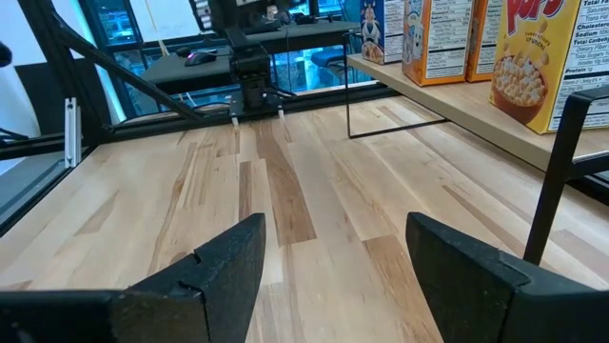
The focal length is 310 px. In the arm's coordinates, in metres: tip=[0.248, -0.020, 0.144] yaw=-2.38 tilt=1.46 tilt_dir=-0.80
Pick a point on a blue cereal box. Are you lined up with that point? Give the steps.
Blue cereal box: at (383, 51)
Going straight down, the gripper lands: below the image
Error right in the image ~ 0.088 m
Error up in the image ~ 0.346 m
Image right, in the arm's axes = (cos(yaw), sin(yaw)) = (cos(-2.38), sin(-2.38)) = (-0.724, -0.690)
Image up, in the arm's axes = (-sin(yaw), cos(yaw)) = (0.690, -0.724)
Move = error right * image right + error up * image up = 0.088 * (-0.724, -0.690) + 0.346 * (0.690, -0.724) = (0.175, -0.311) m
Goal = tip + move = (0.248, -0.020) + (0.175, -0.311) = (0.423, -0.331) m
Length of the move = sqrt(0.175**2 + (-0.311)**2) = 0.357 m
Lined up (within 0.02 m)? 0.357 >= 0.02, so no
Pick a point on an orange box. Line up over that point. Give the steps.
Orange box: at (485, 24)
Going straight down, the gripper lands: below the image
Error right in the image ~ 0.144 m
Error up in the image ~ 0.201 m
Image right, in the arm's axes = (cos(yaw), sin(yaw)) = (cos(-2.38), sin(-2.38)) = (-0.724, -0.690)
Image up, in the arm's axes = (-sin(yaw), cos(yaw)) = (0.690, -0.724)
Move = error right * image right + error up * image up = 0.144 * (-0.724, -0.690) + 0.201 * (0.690, -0.724) = (0.034, -0.245) m
Goal = tip + move = (0.248, -0.020) + (0.034, -0.245) = (0.282, -0.265) m
Length of the move = sqrt(0.034**2 + (-0.245)**2) = 0.247 m
Lined up before moving (within 0.02 m)? 0.247 >= 0.02, so no
